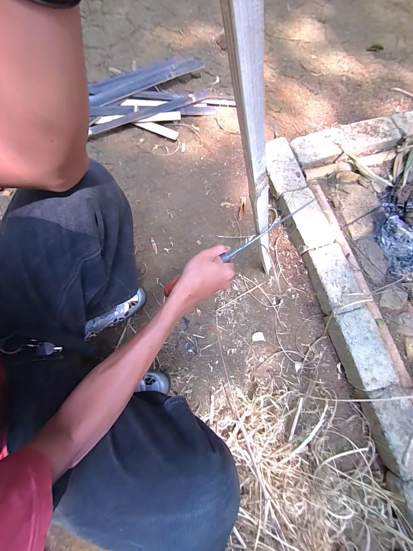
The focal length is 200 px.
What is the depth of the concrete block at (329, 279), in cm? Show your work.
Endpoints: (320, 247), (346, 312)
Real span ≈ 22.4 cm
Span in the image = √((346 - 320)² + (312 - 247)²) = 70 px
Distance from the camera = focal length × real span / span in the image = 200 × 22.4 / 70 = 64.0 cm
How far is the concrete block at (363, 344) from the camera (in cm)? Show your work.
Endpoints: (346, 308), (381, 388)
Real span ≈ 25.9 cm
Span in the image = √((381 - 346)² + (388 - 308)²) = 87 px
Distance from the camera = focal length × real span / span in the image = 200 × 25.9 / 87 = 59.5 cm
